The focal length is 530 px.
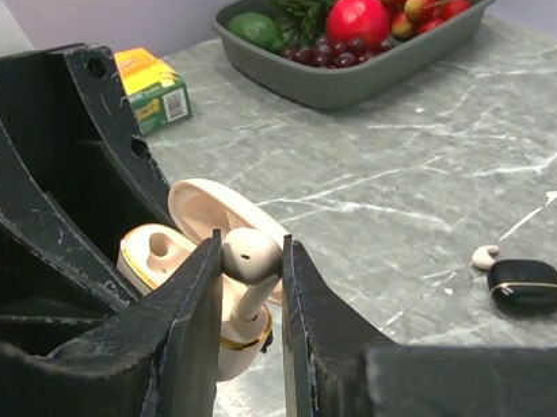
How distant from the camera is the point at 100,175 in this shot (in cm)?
18.9

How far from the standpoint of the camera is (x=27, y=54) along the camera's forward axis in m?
0.179

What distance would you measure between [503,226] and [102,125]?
15.25 inches

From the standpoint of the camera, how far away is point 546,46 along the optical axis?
0.700m

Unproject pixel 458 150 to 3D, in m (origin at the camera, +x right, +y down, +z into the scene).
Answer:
(0.186, -0.060, 0.551)

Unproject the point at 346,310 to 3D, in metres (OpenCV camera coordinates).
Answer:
(0.012, 0.018, 0.096)

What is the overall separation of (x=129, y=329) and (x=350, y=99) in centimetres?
54.1

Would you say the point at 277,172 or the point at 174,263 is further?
the point at 277,172

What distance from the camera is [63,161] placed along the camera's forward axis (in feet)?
0.626

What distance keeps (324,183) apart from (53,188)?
35.7cm

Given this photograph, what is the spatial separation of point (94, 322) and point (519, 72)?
64.4 centimetres

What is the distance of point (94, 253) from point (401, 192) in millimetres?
388

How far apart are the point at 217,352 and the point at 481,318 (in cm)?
30.6

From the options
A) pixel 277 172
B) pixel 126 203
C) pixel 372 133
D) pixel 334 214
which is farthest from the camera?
pixel 372 133

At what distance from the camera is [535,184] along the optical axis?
1.665 feet

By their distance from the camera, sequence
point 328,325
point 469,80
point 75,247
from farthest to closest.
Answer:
point 469,80 > point 75,247 > point 328,325

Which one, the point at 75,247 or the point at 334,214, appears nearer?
the point at 75,247

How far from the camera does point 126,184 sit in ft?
0.600

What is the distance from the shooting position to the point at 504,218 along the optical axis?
0.476 m

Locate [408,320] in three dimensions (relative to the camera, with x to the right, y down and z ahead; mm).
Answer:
(98, 84, 405)

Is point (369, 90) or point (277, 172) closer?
point (277, 172)

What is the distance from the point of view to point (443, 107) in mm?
610

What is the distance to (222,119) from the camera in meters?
0.615
